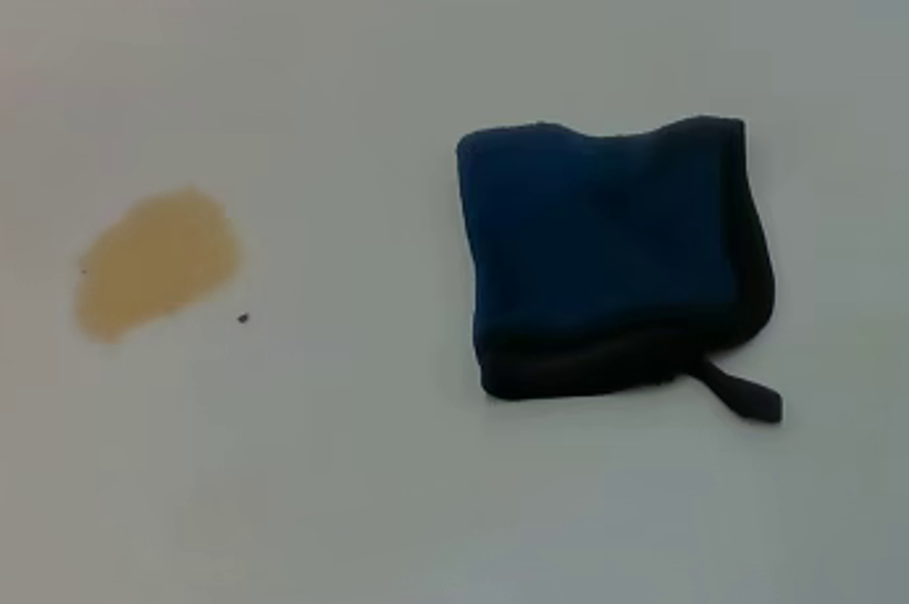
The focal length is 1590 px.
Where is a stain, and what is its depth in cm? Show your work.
Location: (166, 256)
Endpoints: (77, 297), (227, 222)
Span in pixels = sqrt((227 - 77)^2 + (297 - 222)^2) = 168 px
Actual span: about 6.1 cm
Depth = focal length * actual span / span in pixels = 1590 * 6.1 / 168 = 57.7 cm
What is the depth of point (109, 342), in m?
0.58
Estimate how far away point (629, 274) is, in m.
0.57
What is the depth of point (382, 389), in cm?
56.6
